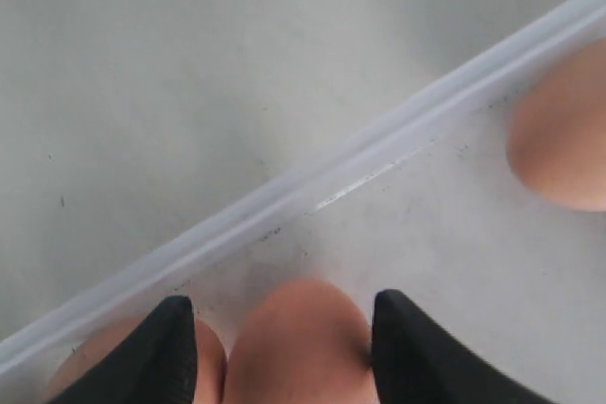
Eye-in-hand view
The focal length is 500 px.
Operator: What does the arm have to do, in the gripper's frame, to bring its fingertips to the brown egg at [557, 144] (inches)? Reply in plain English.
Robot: 2.6 inches to the right, 1.6 inches up and 0.7 inches forward to reach the brown egg at [557, 144].
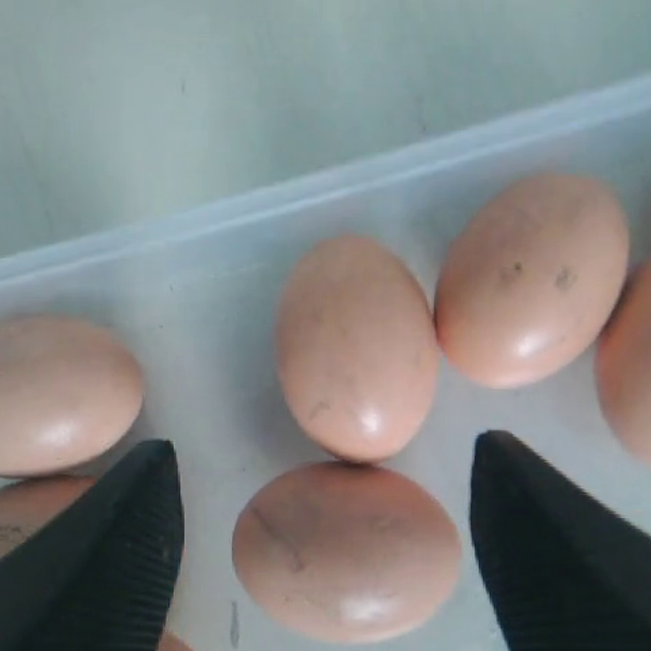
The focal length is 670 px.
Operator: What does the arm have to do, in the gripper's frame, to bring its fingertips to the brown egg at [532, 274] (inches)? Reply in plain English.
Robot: 2.0 inches to the right, 0.9 inches up and 2.0 inches forward to reach the brown egg at [532, 274].
